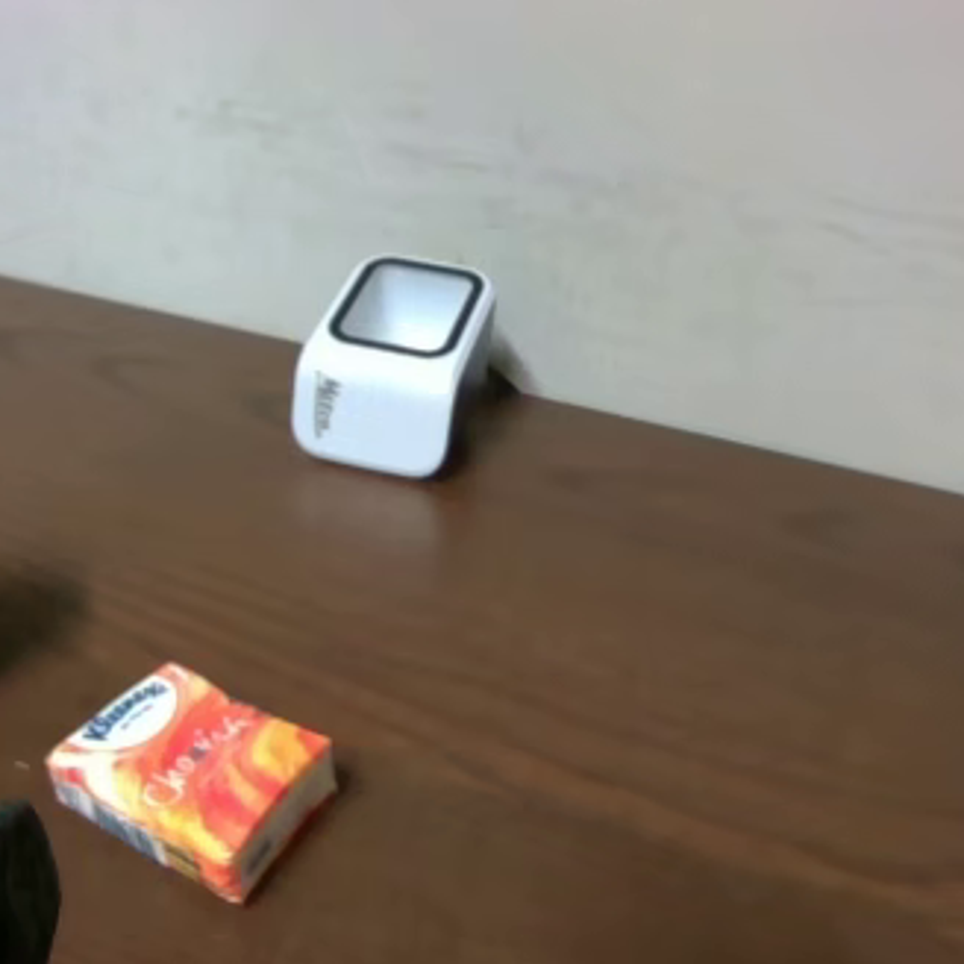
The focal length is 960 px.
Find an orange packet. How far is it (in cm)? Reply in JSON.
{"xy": [186, 771], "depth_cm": 28.3}
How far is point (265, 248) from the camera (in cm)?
65.0
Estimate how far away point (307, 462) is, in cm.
52.1
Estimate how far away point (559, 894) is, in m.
0.295
